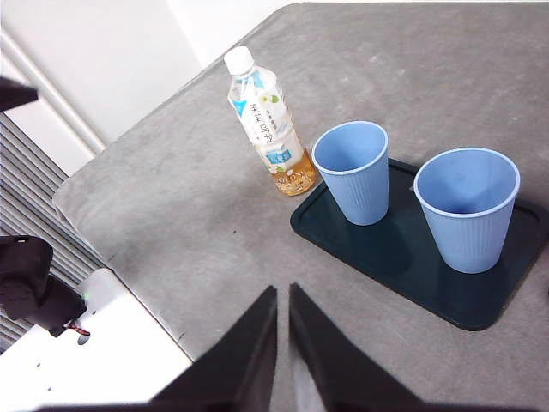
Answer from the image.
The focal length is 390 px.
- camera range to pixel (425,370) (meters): 0.351
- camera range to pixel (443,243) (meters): 0.365
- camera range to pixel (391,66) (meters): 0.675
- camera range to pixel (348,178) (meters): 0.401
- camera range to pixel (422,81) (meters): 0.621
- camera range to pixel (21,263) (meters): 0.455
